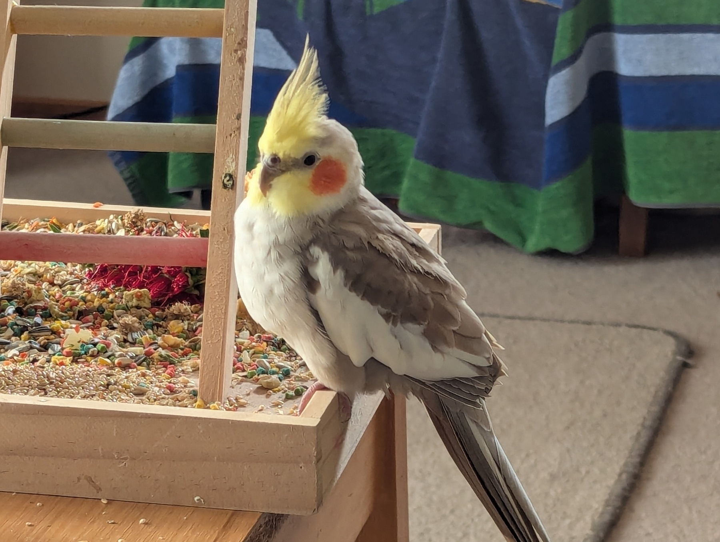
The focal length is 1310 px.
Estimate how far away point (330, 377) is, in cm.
57.7
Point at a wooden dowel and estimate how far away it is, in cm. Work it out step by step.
Location: (115, 21)
Edge pixels: (10, 19), (222, 23)
Size in pixels = √((222 − 10)² + (23 − 19)²) = 212 px
Real size ≈ 10.0 cm
Depth = focal length × real size ÷ size in pixels = 1310 × 10.0 ÷ 212 = 61.8 cm
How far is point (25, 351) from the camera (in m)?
0.653
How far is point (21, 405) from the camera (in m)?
0.531
